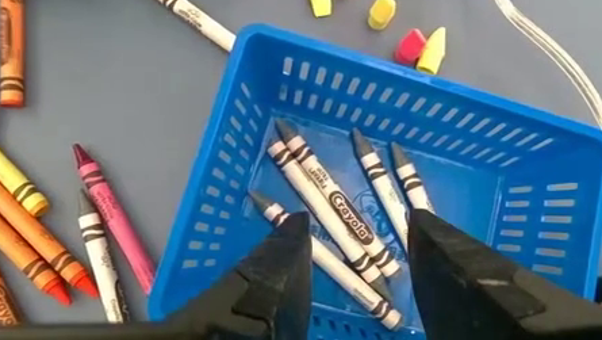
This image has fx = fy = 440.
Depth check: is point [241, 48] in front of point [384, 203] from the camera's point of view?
yes

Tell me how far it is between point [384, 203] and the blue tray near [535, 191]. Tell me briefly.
The vector from point [384, 203] to the blue tray near [535, 191] has a length of 6.7 cm.

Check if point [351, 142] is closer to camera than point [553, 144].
no

